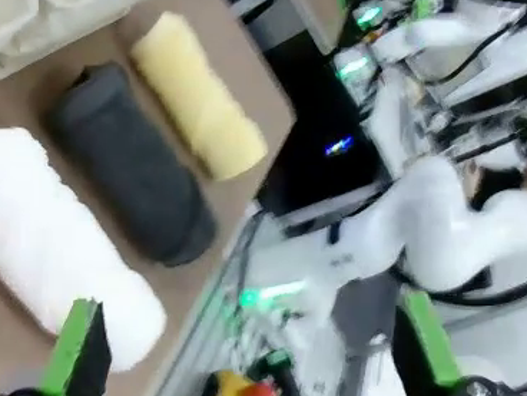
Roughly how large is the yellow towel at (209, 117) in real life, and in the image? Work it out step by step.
Actual span ~ 20.9 cm
Endpoints: (150, 29), (245, 169)
Span in pixels = sqrt((245 - 150)**2 + (169 - 29)**2) = 169 px
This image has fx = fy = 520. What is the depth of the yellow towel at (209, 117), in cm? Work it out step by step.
Depth = focal length * actual span / span in pixels = 520 * 20.9 / 169 = 64.3 cm
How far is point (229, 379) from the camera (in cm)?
71.2
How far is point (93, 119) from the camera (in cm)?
45.6
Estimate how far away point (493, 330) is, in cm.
250.5
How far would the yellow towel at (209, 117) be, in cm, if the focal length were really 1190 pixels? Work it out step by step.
Depth = focal length * actual span / span in pixels = 1190 * 20.9 / 169 = 147.2 cm
